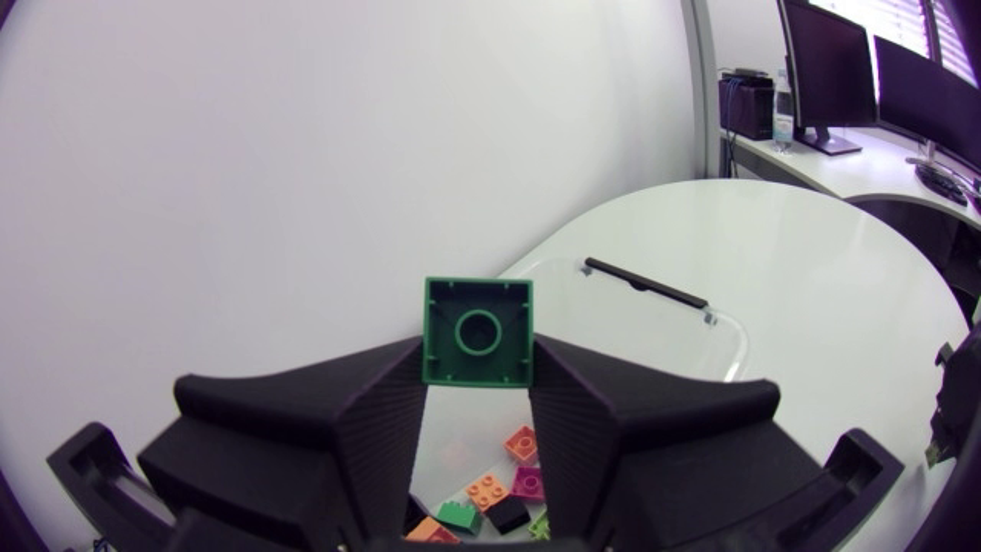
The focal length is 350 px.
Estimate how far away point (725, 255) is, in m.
0.485
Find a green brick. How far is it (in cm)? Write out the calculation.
Position in the image: (479, 335)
Opposite edges: (423, 332), (532, 332)
Apparent span = 532 - 423 = 109 px
Physical span ~ 3.2 cm
Distance from the camera = focal length * physical span / apparent span = 350 * 3.2 / 109 = 10.3 cm
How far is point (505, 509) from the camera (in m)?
0.234
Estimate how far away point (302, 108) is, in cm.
34.3
